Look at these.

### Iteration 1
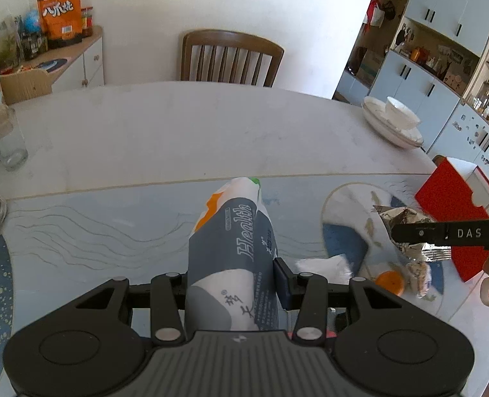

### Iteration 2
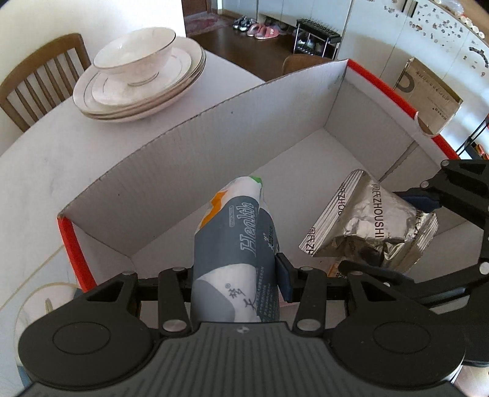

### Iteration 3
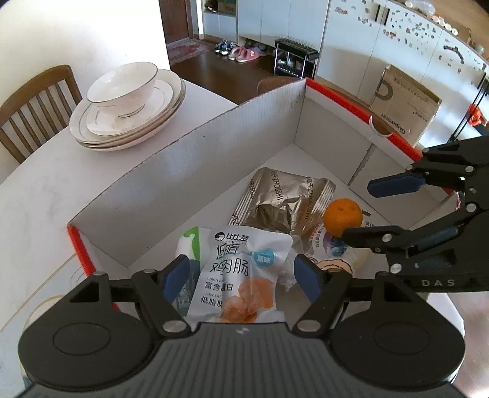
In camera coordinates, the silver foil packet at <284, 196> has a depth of 0.216 m.
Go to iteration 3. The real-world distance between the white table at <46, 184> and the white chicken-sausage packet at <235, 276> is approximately 0.358 m.
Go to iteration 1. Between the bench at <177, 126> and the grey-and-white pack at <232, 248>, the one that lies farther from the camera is the bench.
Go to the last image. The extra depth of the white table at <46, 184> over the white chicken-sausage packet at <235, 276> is 0.117 m.
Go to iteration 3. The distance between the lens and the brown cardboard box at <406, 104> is 1.085 m.
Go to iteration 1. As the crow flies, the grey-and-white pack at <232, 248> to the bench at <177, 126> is 0.310 m.
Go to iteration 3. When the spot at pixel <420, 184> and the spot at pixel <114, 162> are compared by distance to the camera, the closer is the spot at pixel <420, 184>.
